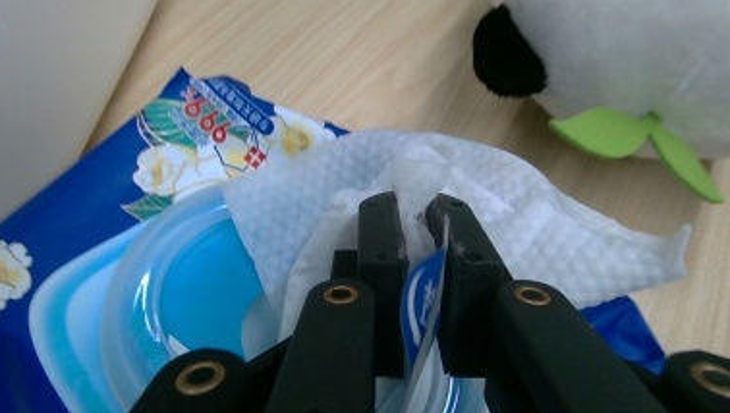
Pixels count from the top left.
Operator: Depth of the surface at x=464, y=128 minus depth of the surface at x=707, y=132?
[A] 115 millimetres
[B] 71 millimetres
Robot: [B] 71 millimetres
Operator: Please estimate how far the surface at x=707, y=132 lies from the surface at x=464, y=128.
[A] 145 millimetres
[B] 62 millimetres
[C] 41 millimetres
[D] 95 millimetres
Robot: [D] 95 millimetres
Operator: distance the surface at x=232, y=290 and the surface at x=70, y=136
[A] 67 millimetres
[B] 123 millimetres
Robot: [B] 123 millimetres
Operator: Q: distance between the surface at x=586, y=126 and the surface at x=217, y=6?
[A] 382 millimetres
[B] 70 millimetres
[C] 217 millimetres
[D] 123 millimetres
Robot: [C] 217 millimetres
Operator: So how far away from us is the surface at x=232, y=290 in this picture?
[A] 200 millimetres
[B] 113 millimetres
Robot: [B] 113 millimetres
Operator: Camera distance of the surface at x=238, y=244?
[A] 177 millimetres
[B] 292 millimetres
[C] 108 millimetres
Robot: [C] 108 millimetres
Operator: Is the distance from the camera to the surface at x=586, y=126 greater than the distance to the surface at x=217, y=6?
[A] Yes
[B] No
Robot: [B] No
